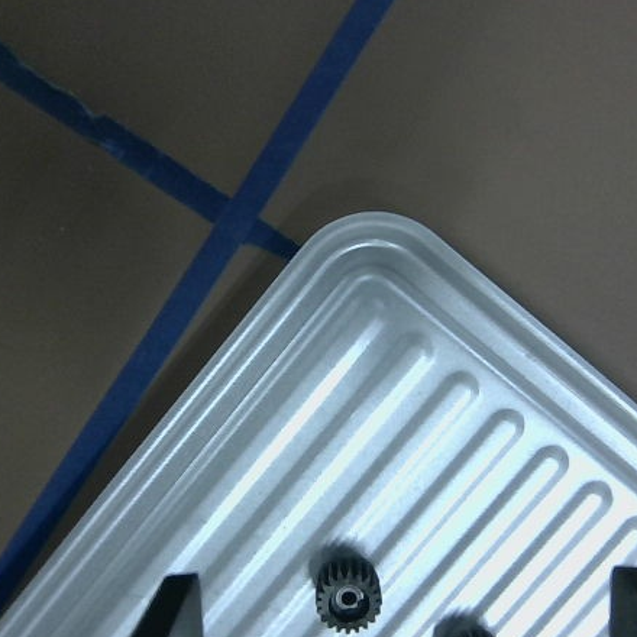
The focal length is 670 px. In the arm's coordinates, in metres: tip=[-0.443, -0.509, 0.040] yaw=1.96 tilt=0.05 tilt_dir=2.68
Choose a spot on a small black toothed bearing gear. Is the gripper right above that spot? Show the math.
Small black toothed bearing gear: pixel (346, 581)
Spot straight below the gripper: (380, 501)
Gap right in the image: about -0.011 m
Gap up in the image: about -0.022 m
Image right, in the arm's axes = (cos(yaw), sin(yaw)) = (cos(1.96), sin(1.96)) = (-0.379, 0.925)
Image up, in the arm's axes = (-sin(yaw), cos(yaw)) = (-0.925, -0.379)
Move = gap right * image right + gap up * image up = -0.011 * (-0.379, 0.925) + (-0.022) * (-0.925, -0.379) = (0.025, -0.002) m
New position = tip + move = (-0.443, -0.509) + (0.025, -0.002) = (-0.418, -0.511) m
Distance to move = sqrt(0.025^2 + (-0.002)^2) = 0.025 m
Lined up (within 0.02 m)? 0.025 >= 0.02, so no
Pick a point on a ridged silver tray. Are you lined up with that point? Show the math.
Ridged silver tray: pixel (388, 411)
Spot straight below the gripper: (380, 501)
Gap right in the image: about 0.004 m
Gap up in the image: about 0.031 m
Image right, in the arm's axes = (cos(yaw), sin(yaw)) = (cos(1.96), sin(1.96)) = (-0.379, 0.925)
Image up, in the arm's axes = (-sin(yaw), cos(yaw)) = (-0.925, -0.379)
Move = gap right * image right + gap up * image up = 0.004 * (-0.379, 0.925) + 0.031 * (-0.925, -0.379) = (-0.030, -0.008) m
New position = tip + move = (-0.443, -0.509) + (-0.030, -0.008) = (-0.473, -0.517) m
Distance to move = sqrt((-0.030)^2 + (-0.008)^2) = 0.031 m
Lined up (within 0.02 m)? 0.031 >= 0.02, so no
